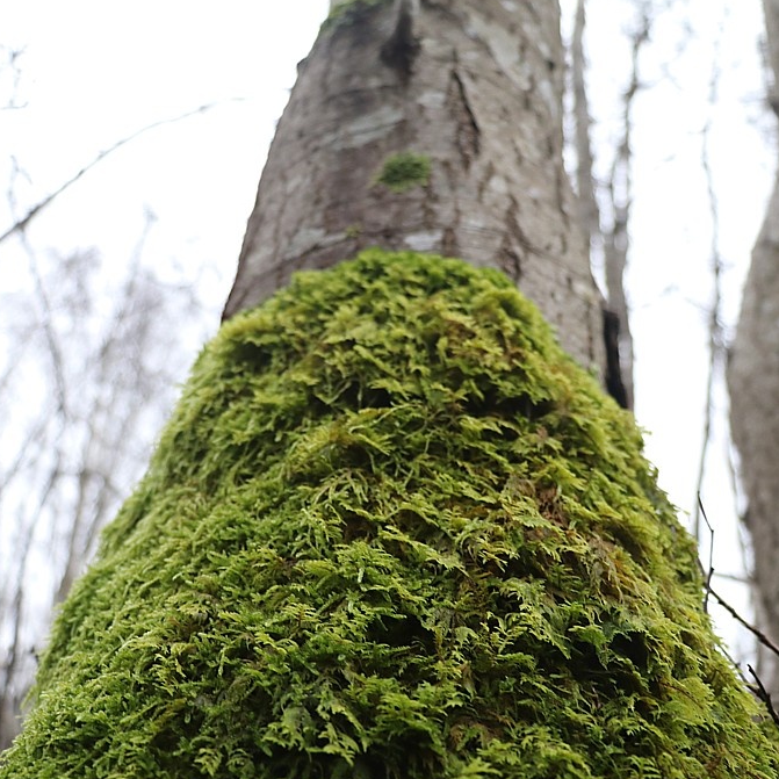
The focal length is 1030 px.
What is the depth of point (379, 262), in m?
0.764
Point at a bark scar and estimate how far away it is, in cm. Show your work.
Pixel: (466, 123)
Opposite edges: (454, 69), (469, 165)
Span in the image = √((469 - 454)² + (165 - 69)²) = 97 px
True span ≈ 8.0 cm
Distance = focal length × true span / span in the image = 1030 × 8.0 / 97 = 84.9 cm
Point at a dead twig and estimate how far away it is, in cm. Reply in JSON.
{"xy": [776, 716], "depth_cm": 59.8}
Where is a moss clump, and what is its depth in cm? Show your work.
Pixel: (404, 172)
Opposite edges: (375, 179), (431, 165)
Span in the image = √((431 - 375)² + (179 - 165)²) = 58 px
True span ≈ 4.6 cm
Distance = focal length × true span / span in the image = 1030 × 4.6 / 58 = 81.7 cm
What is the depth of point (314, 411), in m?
0.689
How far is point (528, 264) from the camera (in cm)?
80.9
